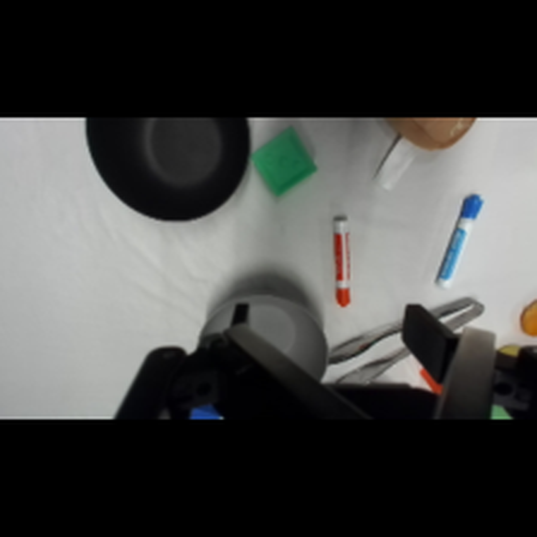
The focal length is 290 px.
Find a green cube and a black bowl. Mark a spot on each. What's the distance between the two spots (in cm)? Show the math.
Green cube: at (284, 164), depth ≈ 32.5 cm
Black bowl: at (164, 169), depth ≈ 37.7 cm
Gap across the image ≈ 15.4 cm
Depth gap = 37.7 - 32.5 = 5.2 cm
Distance = √(gap across the image² + depth gap²) = √(15.4² + 5.2²) = 16.3 cm
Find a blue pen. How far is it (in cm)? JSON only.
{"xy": [473, 207], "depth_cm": 37.5}
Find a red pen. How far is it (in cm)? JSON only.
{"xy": [341, 233], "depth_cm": 38.8}
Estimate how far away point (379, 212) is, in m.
0.388
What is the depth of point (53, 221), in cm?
40.5
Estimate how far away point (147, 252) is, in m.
0.416
